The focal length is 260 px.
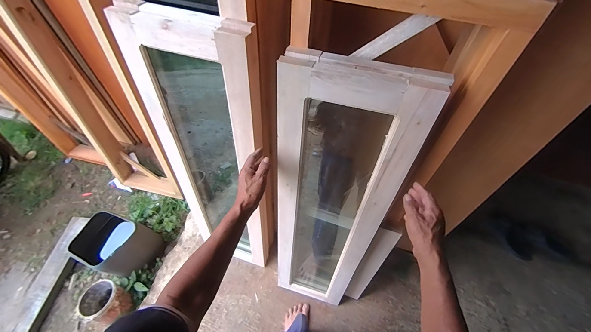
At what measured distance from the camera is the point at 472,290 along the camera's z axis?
1.315m

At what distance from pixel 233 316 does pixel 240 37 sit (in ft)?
4.233

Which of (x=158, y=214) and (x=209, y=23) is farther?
(x=158, y=214)

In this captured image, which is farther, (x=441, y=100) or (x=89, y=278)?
(x=89, y=278)

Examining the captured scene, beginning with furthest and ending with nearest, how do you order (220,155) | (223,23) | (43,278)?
(220,155) > (43,278) > (223,23)

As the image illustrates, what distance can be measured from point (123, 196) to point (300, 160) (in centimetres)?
164.2

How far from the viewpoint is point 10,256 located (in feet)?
5.190

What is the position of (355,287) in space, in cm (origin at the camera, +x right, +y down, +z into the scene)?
(27.2, 55.7, 117.1)

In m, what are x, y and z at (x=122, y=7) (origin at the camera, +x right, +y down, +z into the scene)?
(-0.395, -0.362, 0.585)

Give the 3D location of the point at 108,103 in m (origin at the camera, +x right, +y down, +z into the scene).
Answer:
(-1.173, -0.392, 1.606)

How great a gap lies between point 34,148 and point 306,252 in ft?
7.559

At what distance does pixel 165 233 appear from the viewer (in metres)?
1.592

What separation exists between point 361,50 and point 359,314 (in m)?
1.245

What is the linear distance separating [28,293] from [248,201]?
173.7 centimetres

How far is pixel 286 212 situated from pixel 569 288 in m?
1.576

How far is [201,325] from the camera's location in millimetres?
1293

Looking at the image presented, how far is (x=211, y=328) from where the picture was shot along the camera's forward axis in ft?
4.156

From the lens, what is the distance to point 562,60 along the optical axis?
593 millimetres

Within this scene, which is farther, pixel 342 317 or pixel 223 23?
pixel 342 317

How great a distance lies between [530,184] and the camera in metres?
1.474

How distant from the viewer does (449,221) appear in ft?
3.364

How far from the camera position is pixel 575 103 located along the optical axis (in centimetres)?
61.6

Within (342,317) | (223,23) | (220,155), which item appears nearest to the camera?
(223,23)
